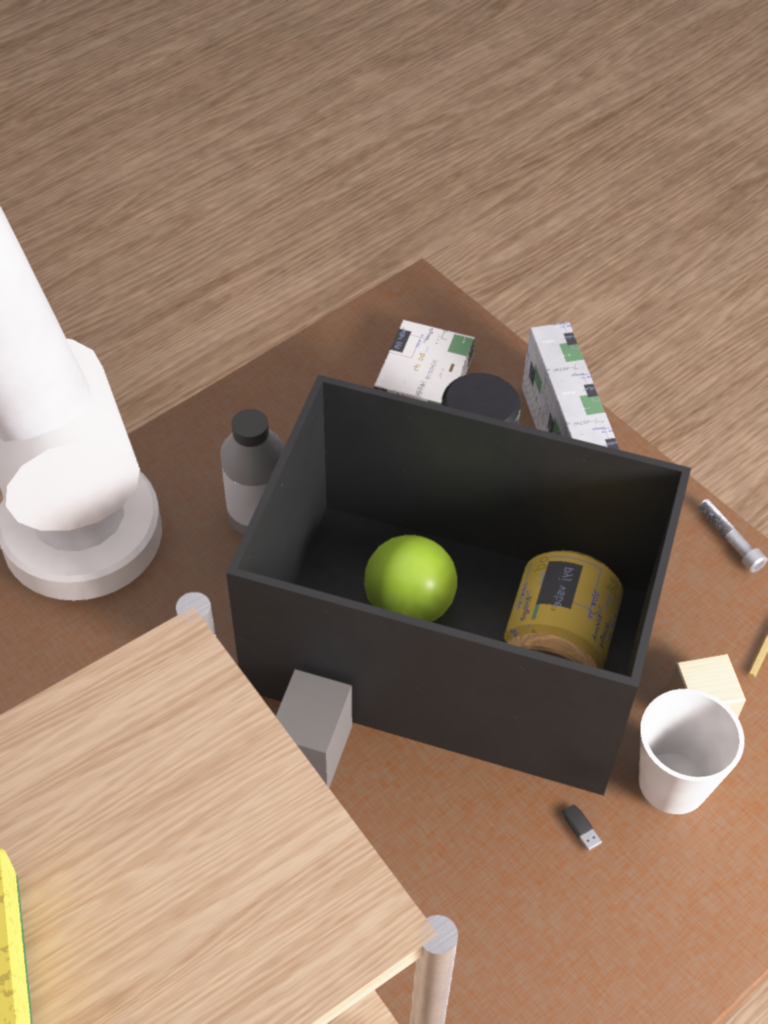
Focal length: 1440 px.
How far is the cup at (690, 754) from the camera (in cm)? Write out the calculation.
Physical size ≈ 9.4 cm
Edges: (689, 811), (693, 690)
Size in the image = √((693 - 689)² + (811 - 690)²) = 121 px
Depth = focal length × physical size / size in the image = 1440 × 9.4 / 121 = 111.9 cm
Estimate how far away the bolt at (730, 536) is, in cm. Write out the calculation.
Physical size ≈ 7.8 cm
Edges: (699, 505), (761, 567)
Size in the image = √((761 - 699)² + (567 - 505)²) = 88 px
Depth = focal length × physical size / size in the image = 1440 × 7.8 / 88 = 127.6 cm
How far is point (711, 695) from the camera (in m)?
1.078
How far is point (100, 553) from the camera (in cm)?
120.2
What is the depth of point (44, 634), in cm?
119.5
